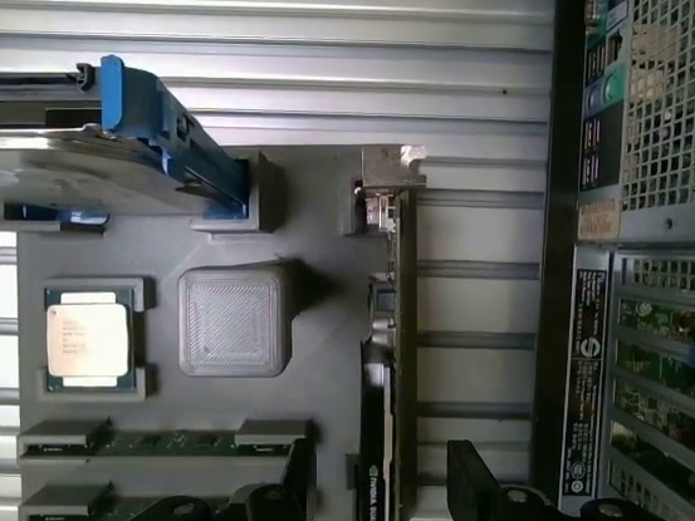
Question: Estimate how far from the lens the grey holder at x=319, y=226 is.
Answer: 26.3 centimetres from the camera.

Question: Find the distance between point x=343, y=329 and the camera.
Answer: It's 26.4 centimetres away.

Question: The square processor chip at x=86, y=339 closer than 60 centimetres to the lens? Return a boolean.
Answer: true

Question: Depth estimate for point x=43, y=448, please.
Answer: I'd estimate 24.0 centimetres.

